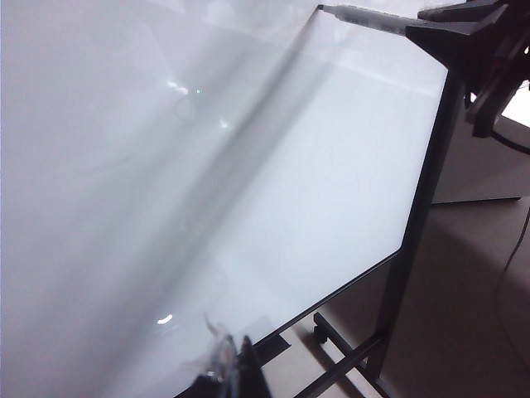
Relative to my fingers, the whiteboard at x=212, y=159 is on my left.
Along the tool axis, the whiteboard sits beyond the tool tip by 28.3cm.
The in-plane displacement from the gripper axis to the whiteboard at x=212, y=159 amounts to 5.3cm left and 6.7cm down.
